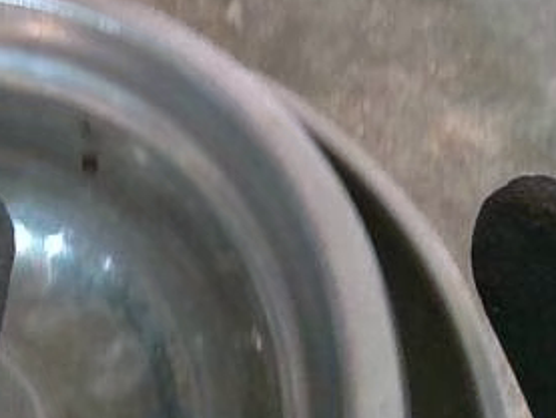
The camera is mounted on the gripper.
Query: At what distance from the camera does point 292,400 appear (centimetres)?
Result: roughly 12.2 centimeters
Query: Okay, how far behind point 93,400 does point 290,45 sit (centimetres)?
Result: roughly 6.0 centimeters
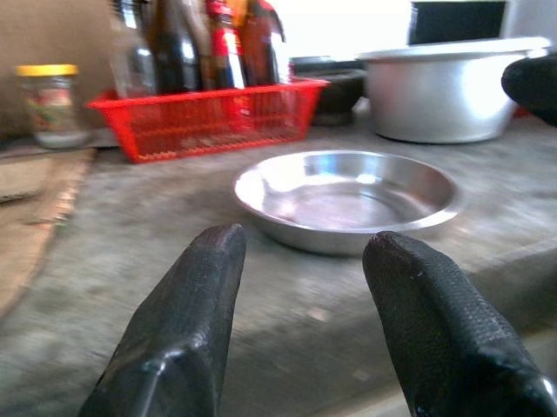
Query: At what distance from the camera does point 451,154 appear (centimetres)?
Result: roughly 42.2 centimeters
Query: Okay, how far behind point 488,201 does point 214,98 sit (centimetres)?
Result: roughly 13.9 centimeters
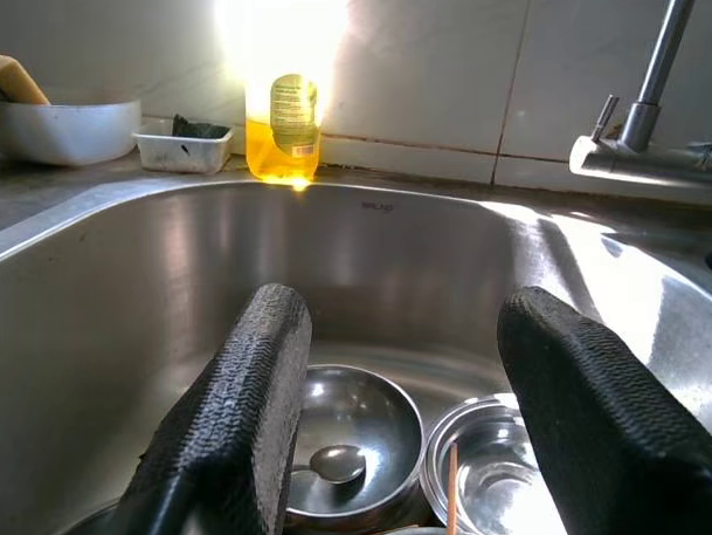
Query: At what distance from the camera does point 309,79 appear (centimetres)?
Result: roughly 40.7 centimeters
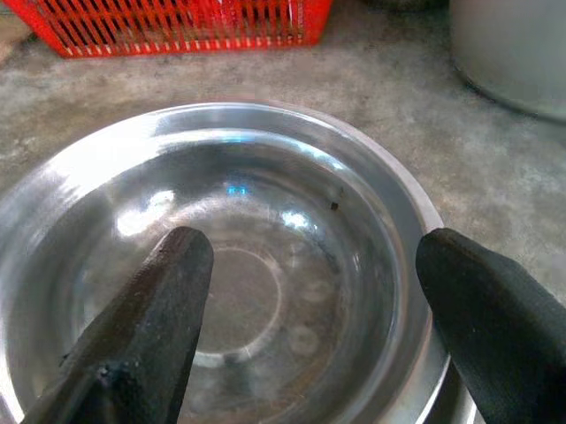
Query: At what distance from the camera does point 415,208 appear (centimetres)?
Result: roughly 12.3 centimeters
